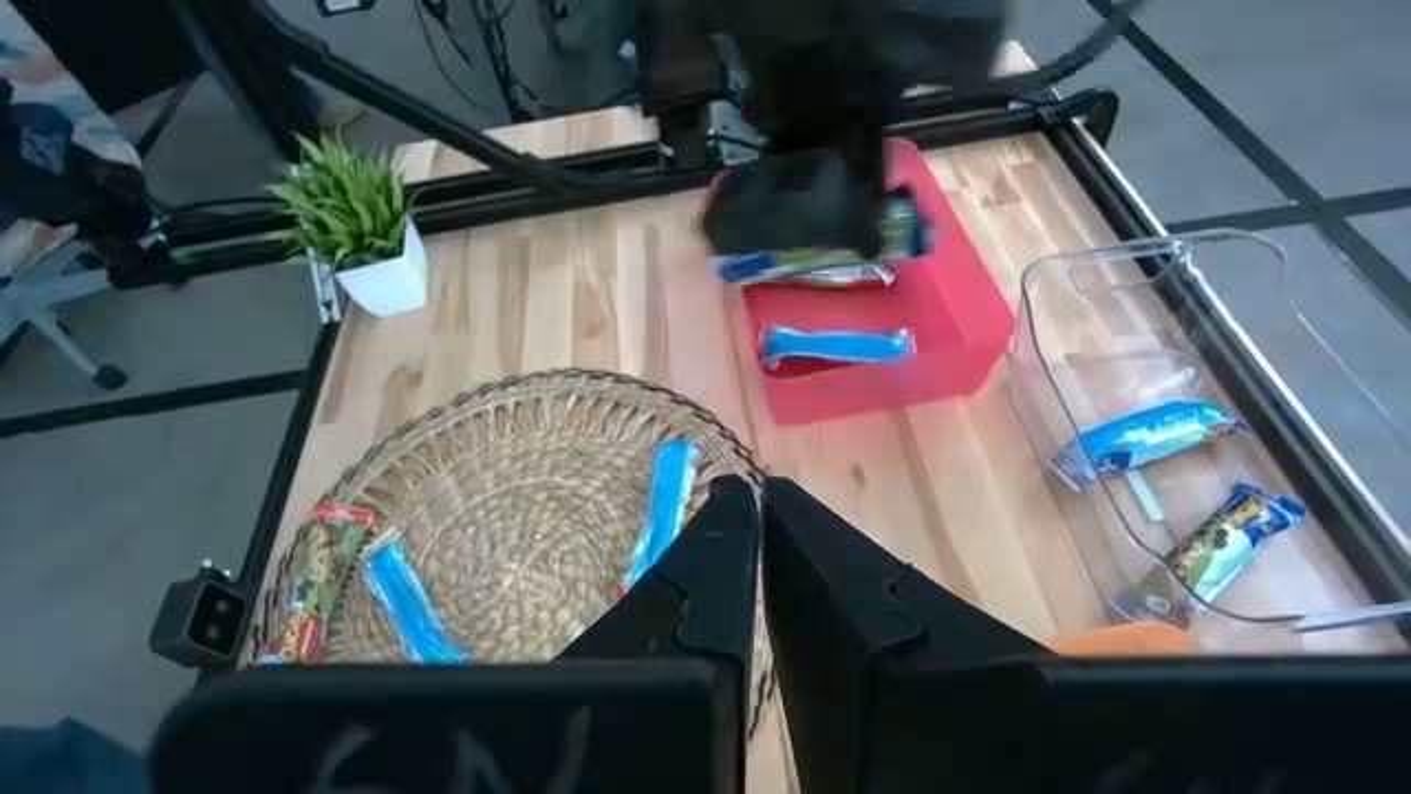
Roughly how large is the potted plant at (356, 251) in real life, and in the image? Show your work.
True span ≈ 15.7 cm
Edges: (320, 142), (378, 314)
Span in the image = √((378 - 320)² + (314 - 142)²) = 182 px
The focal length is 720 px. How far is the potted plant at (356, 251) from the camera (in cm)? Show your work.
Distance = focal length × true span / span in the image = 720 × 15.7 / 182 = 62.1 cm
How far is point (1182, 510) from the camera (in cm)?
46.3
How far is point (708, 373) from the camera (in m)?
0.591
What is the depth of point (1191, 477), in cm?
47.7
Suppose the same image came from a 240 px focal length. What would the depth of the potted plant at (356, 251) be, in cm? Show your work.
Distance = focal length × true span / span in the image = 240 × 15.7 / 182 = 20.7 cm
